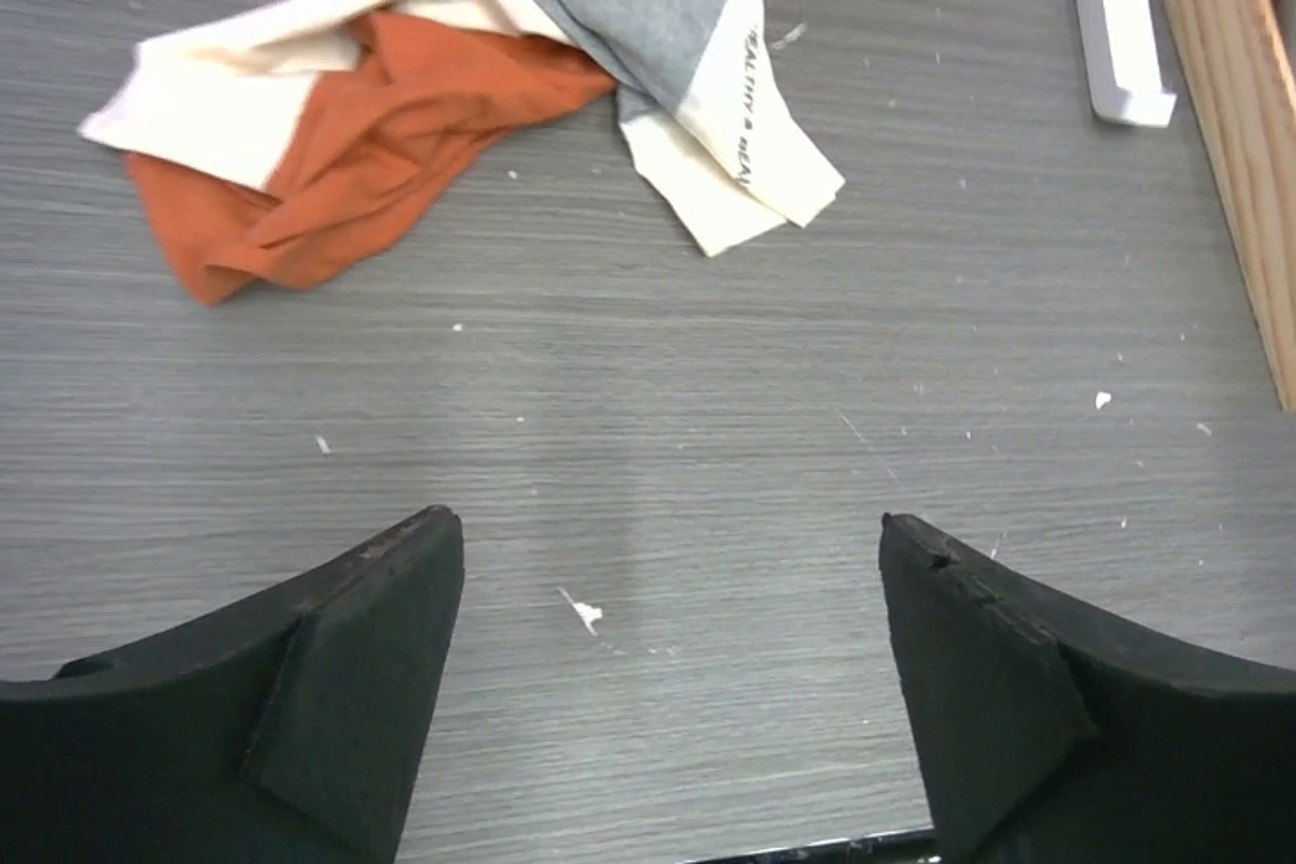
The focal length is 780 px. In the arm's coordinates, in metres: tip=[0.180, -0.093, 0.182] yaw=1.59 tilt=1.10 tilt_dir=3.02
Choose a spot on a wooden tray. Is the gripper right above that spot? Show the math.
Wooden tray: pixel (1295, 260)
Where the gripper would land: (563, 569)
Gap right in the picture ≈ 0.373 m
Gap up in the picture ≈ 0.159 m
Picture right, in the arm's axes = (cos(yaw), sin(yaw)) = (cos(1.59), sin(1.59)) = (-0.019, 1.000)
Picture up, in the arm's axes = (-sin(yaw), cos(yaw)) = (-1.000, -0.019)
Move = gap right × picture right + gap up × picture up = 0.373 × (-0.019, 1.000) + 0.159 × (-1.000, -0.019) = (-0.166, 0.370) m
Target = tip + move = (0.180, -0.093) + (-0.166, 0.370) = (0.014, 0.277) m
Length of the move = √((-0.166)² + 0.370²) = 0.406 m
Lined up (within 0.02 m)? 0.406 ≥ 0.02, so no
